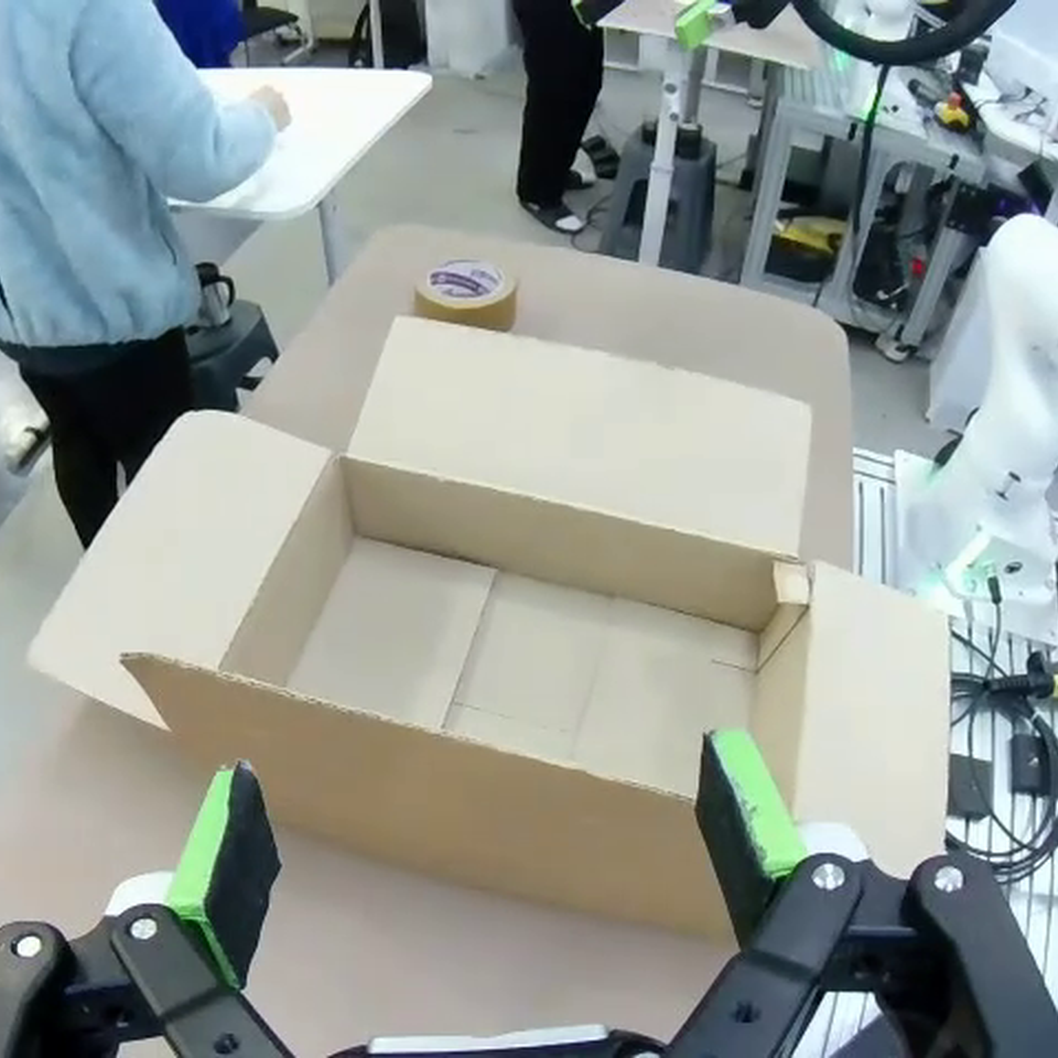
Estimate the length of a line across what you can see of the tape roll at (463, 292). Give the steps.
Physical size ≈ 10.2 cm
Edges: (419, 284), (516, 300)
Apparent size = √((516 - 419)² + (300 - 284)²) = 98 px
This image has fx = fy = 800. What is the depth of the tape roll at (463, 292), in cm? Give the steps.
Distance = focal length · physical size / apparent size = 800 · 10.2 / 98 = 83.3 cm
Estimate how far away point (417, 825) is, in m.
0.44
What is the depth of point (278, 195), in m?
1.05
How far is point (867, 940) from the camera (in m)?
0.09
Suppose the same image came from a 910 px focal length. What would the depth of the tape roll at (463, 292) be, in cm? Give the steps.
Distance = focal length · physical size / apparent size = 910 · 10.2 / 98 = 94.7 cm
